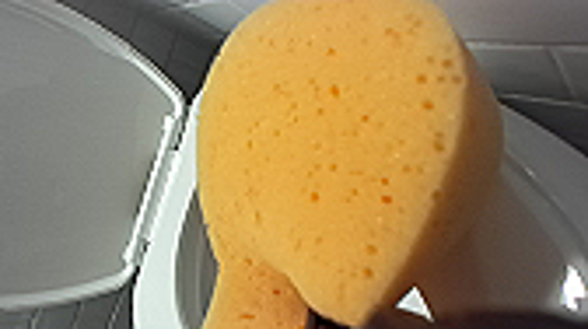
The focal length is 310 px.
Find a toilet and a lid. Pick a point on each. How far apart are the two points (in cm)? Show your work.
Toilet: pixel (103, 225), depth ~ 40.8 cm
Lid: pixel (89, 106), depth ~ 38.7 cm
Offset in the image plane ~ 15.6 cm
Depth offset = 40.8 - 38.7 = 2.1 cm
Straight-line distance = sqrt(offset in the image plane**2 + depth offset**2) = sqrt(15.6**2 + 2.1**2) = 15.7 cm
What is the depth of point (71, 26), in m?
0.352
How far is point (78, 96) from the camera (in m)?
0.381
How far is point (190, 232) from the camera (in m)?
0.382
